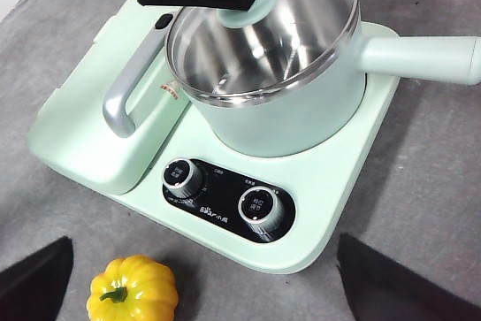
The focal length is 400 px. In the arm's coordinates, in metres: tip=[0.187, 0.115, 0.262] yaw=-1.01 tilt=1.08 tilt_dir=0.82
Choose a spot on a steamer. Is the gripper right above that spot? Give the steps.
Steamer: pixel (287, 110)
Spot straight below the gripper: below the picture
Error right in the picture ≈ 0.011 m
Error up in the picture ≈ 0.154 m
Picture right, in the arm's axes = (cos(yaw), sin(yaw)) = (cos(-1.01), sin(-1.01)) = (0.532, -0.847)
Picture up, in the arm's axes = (-sin(yaw), cos(yaw)) = (0.847, 0.532)
Move = error right · picture right + error up · picture up = 0.011 · (0.532, -0.847) + 0.154 · (0.847, 0.532) = (0.136, 0.073) m
New position = tip + move = (0.187, 0.115) + (0.136, 0.073) = (0.323, 0.188) m
Distance to move = √(0.136² + 0.073²) = 0.154 m
Lined up (within 0.02 m)? 0.154 ≥ 0.02, so no
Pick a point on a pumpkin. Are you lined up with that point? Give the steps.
Pumpkin: pixel (133, 302)
Spot straight below the gripper: below the picture
Error right in the picture ≈ -0.154 m
Error up in the picture ≈ 0.053 m
Picture right, in the arm's axes = (cos(yaw), sin(yaw)) = (cos(-1.01), sin(-1.01)) = (0.532, -0.847)
Picture up, in the arm's axes = (-sin(yaw), cos(yaw)) = (0.847, 0.532)
Move = error right · picture right + error up · picture up = -0.154 · (0.532, -0.847) + 0.053 · (0.847, 0.532) = (-0.037, 0.159) m
New position = tip + move = (0.187, 0.115) + (-0.037, 0.159) = (0.150, 0.274) m
Distance to move = √((-0.037)² + 0.159²) = 0.163 m
Lined up (within 0.02 m)? 0.163 ≥ 0.02, so no
